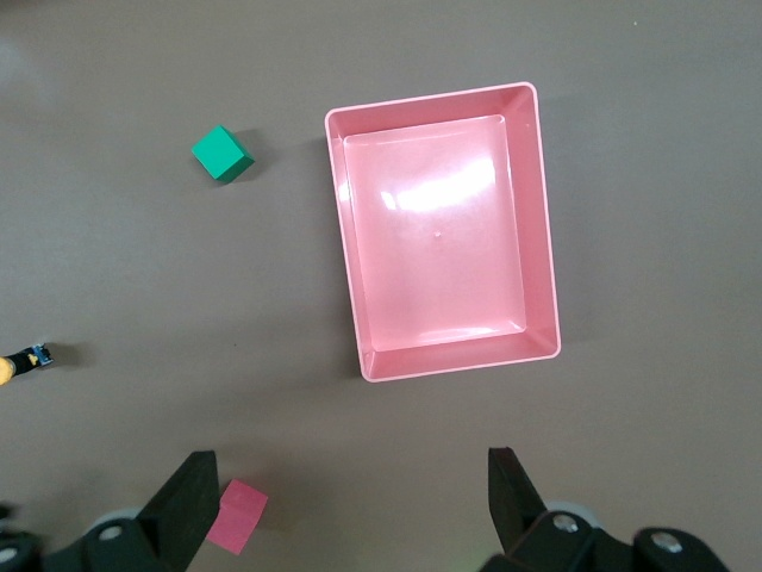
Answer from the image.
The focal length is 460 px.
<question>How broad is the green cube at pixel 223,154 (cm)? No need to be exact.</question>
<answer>approx. 5 cm</answer>
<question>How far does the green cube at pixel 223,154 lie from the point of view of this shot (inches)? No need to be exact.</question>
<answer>approx. 23 in</answer>
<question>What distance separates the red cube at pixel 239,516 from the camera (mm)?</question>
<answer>approx. 631 mm</answer>
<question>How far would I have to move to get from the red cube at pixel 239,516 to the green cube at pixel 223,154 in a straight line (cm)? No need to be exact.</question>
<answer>approx. 49 cm</answer>
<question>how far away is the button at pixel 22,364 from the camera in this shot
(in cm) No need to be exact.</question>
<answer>approx. 61 cm</answer>
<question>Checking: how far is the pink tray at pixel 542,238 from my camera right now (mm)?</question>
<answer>approx. 555 mm</answer>
